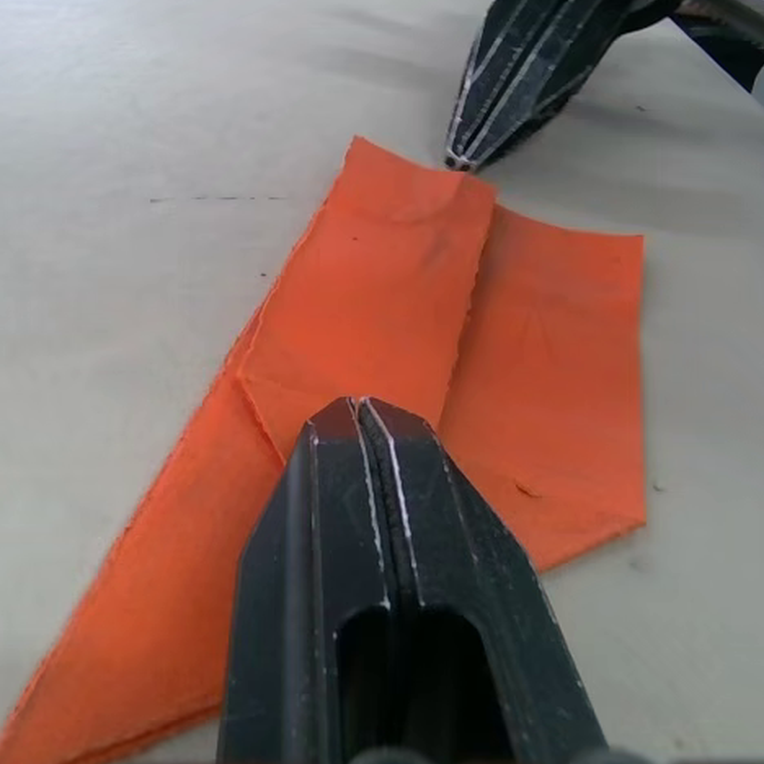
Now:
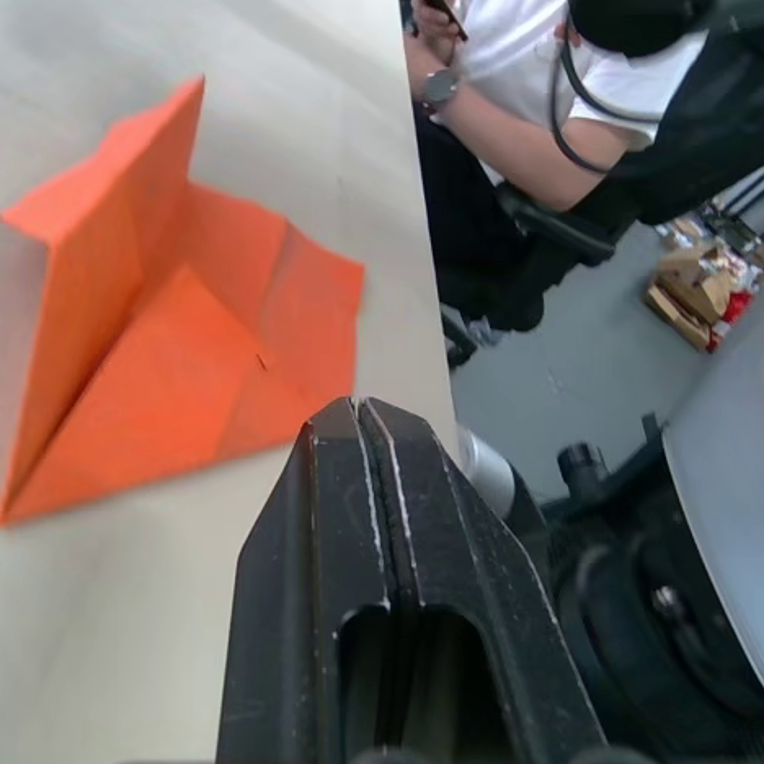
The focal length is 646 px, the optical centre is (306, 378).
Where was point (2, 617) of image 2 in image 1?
out of view
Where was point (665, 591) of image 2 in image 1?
out of view
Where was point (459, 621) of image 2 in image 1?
on the gripper
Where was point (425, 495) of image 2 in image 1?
on the gripper
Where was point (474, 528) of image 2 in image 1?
on the gripper
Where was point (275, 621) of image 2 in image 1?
on the gripper
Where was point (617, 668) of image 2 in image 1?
out of view
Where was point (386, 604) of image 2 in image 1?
on the gripper
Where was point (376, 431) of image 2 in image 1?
on the gripper
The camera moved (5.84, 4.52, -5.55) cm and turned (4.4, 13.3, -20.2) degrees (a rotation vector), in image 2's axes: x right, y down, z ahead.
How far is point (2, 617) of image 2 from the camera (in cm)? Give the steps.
Same point in image 1: out of view, so can't triangulate
Estimated depth ≈ 11.9 cm
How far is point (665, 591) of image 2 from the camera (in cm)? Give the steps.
Same point in image 1: out of view, so can't triangulate
Estimated depth ≈ 28.1 cm
